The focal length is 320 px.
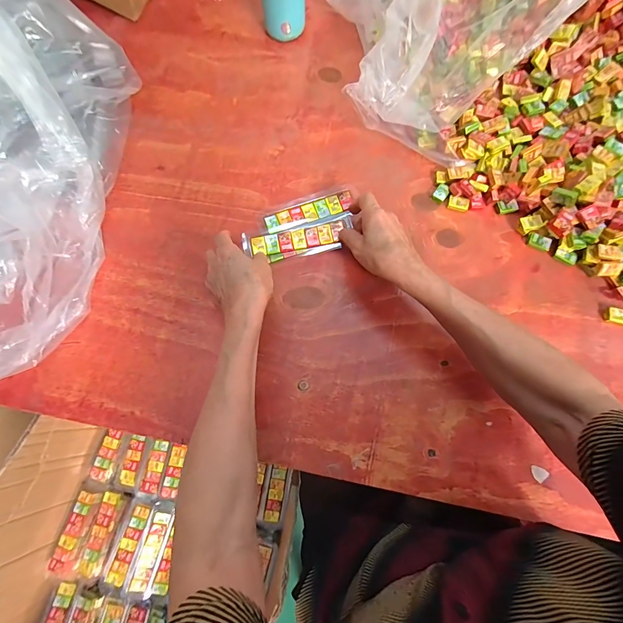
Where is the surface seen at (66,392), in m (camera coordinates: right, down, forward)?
(-0.284, 0.095, 0.373)

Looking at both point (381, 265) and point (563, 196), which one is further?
point (563, 196)

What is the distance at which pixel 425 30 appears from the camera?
38.6 cm

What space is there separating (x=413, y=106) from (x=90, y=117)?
0.423 metres

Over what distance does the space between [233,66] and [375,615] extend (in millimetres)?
703

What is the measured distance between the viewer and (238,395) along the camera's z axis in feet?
0.947

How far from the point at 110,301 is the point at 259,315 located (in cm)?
21.9

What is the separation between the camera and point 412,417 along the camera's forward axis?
36.7 cm

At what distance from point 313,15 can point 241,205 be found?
0.360m

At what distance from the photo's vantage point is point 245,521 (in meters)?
0.262

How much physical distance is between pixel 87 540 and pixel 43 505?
0.355 feet

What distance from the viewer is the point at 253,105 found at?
488 mm

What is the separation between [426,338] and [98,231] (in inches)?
17.03

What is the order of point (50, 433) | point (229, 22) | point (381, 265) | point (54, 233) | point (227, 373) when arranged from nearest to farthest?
point (227, 373) → point (381, 265) → point (54, 233) → point (50, 433) → point (229, 22)

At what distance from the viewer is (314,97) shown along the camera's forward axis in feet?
1.616

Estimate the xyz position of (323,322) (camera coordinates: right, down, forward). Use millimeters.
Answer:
(15, 14, 397)

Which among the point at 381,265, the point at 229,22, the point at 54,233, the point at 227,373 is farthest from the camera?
the point at 229,22

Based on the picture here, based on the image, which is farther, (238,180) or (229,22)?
(229,22)

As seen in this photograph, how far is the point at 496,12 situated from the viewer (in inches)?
17.99

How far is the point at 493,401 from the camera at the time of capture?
369 millimetres

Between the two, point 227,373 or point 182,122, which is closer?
point 227,373

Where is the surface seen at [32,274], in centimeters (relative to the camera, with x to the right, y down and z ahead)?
(-29.7, -3.9, 34.6)

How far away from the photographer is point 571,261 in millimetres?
411
